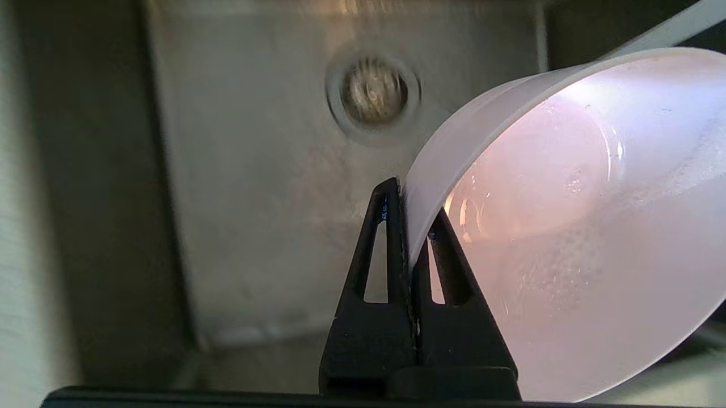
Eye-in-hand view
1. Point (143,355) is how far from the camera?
About 28.7 centimeters.
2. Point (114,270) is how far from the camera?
About 26.3 centimeters.
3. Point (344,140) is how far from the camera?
About 43.3 centimeters.
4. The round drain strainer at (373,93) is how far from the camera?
About 43.4 centimeters.
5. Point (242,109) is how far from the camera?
About 40.4 centimeters.
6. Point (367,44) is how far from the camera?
About 42.7 centimeters.
